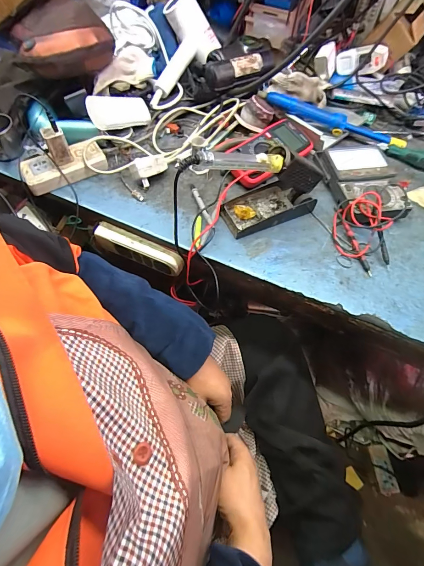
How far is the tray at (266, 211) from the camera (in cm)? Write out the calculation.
Edges: (229, 229), (315, 198)
Real span ~ 16.5 cm
Span in pixels = sqrt((315 - 229)**2 + (229 - 198)**2) = 91 px
Focal length ~ 320 px
Depth = focal length * real span / span in pixels = 320 * 16.5 / 91 = 58.0 cm
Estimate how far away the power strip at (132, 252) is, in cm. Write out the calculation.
Edges: (93, 231), (183, 268)
Real span ~ 18.3 cm
Span in pixels = sqrt((183 - 93)**2 + (268 - 231)**2) = 97 px
Depth = focal length * real span / span in pixels = 320 * 18.3 / 97 = 60.4 cm
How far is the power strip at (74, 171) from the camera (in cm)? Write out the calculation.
Edges: (23, 180), (103, 152)
Real span ~ 16.2 cm
Span in pixels = sqrt((103 - 23)**2 + (180 - 152)**2) = 85 px
Depth = focal length * real span / span in pixels = 320 * 16.2 / 85 = 61.0 cm
